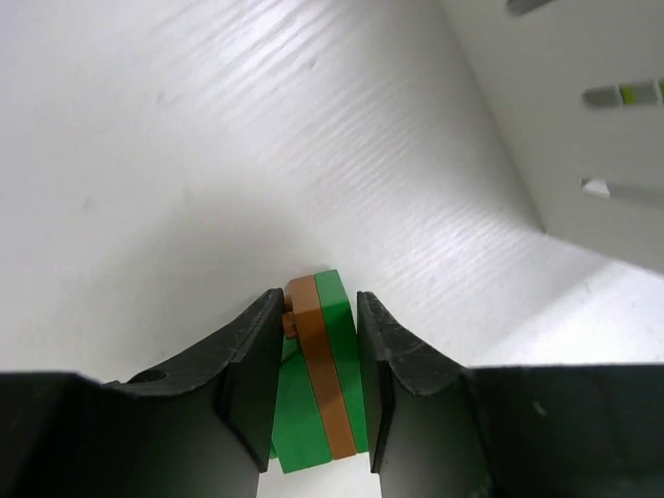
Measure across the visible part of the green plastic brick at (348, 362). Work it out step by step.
Real size ≈ 6.6 cm
Endpoints: (327, 271), (368, 443)
Size in pixels = √((368 − 327)² + (443 − 271)²) = 177 px
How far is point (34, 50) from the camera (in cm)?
12.8
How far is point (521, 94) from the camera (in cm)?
13.9
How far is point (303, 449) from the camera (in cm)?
15.0
